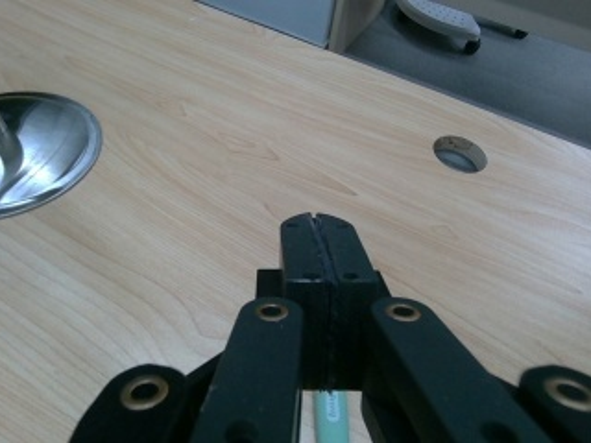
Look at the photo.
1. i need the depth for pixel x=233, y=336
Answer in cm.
6.6cm.
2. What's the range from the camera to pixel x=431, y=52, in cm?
163.1cm.
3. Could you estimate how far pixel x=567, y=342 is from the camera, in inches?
10.6in.
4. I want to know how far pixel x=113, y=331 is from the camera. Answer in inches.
9.2in.
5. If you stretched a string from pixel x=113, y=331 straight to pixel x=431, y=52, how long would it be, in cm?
171.4cm.
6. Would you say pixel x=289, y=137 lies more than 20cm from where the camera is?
Yes.
